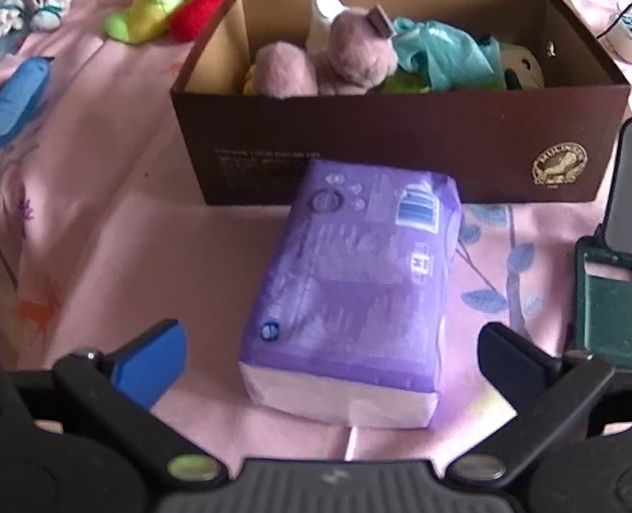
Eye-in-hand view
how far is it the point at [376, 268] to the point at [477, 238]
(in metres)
0.121 metres
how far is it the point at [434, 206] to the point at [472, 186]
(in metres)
0.068 metres
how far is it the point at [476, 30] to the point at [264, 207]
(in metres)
0.286 metres
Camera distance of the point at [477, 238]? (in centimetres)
34.0 centimetres
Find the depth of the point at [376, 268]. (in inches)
10.1 inches
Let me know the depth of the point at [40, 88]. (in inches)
21.6 inches
